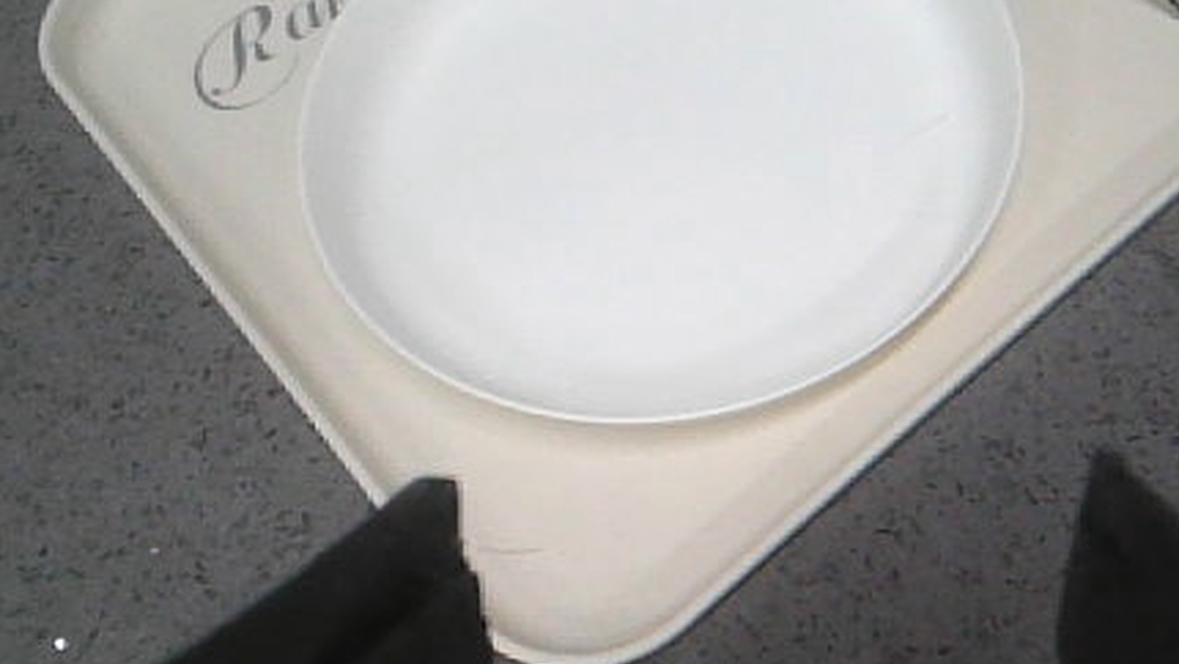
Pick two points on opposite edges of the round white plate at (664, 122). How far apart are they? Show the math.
Actual size ~ 18.3 cm
Edge pixels: (302, 128), (1021, 128)
Apparent size = 1021 - 302 = 719 px
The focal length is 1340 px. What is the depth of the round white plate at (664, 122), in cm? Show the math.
Depth = focal length * actual size / apparent size = 1340 * 18.3 / 719 = 34.1 cm
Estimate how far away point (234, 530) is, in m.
0.311
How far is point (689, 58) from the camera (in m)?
0.368
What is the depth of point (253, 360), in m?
0.334
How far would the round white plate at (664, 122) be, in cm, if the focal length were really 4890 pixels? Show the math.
Depth = focal length * actual size / apparent size = 4890 * 18.3 / 719 = 124.5 cm
